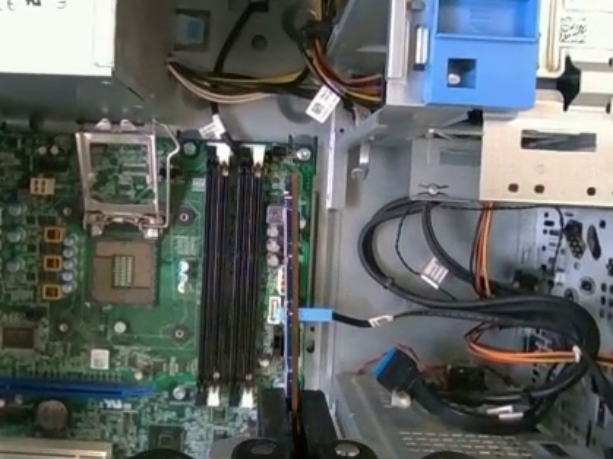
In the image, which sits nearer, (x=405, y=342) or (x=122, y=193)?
(x=122, y=193)

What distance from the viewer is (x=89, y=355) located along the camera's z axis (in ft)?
1.194

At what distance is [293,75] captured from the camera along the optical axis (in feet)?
1.191

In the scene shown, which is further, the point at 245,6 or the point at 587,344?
the point at 245,6

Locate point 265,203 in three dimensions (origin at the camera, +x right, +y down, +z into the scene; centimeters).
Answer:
(-2.6, -1.6, 36.5)

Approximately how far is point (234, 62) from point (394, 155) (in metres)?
0.121

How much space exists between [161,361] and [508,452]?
209 millimetres

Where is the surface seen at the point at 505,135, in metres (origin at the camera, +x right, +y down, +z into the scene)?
(0.076, -0.036, 0.229)

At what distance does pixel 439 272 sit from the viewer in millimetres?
386

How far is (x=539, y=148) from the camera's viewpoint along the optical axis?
23.5cm

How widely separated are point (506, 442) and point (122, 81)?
0.249m

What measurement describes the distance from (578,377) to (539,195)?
0.399ft

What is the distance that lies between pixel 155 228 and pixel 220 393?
11.2 centimetres

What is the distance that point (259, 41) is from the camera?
372 mm

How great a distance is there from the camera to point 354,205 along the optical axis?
15.27 inches

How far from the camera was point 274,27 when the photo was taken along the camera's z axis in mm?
373

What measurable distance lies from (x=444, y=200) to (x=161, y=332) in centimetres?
19.3

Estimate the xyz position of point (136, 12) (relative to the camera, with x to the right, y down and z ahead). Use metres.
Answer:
(-0.077, -0.098, 0.255)

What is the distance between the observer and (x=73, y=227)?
35.8cm

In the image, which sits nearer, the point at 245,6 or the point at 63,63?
the point at 63,63

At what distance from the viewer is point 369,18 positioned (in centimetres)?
25.9

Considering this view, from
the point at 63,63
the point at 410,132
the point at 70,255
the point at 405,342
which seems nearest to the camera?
the point at 63,63

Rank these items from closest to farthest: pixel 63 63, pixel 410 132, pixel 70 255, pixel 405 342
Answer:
pixel 63 63
pixel 410 132
pixel 70 255
pixel 405 342
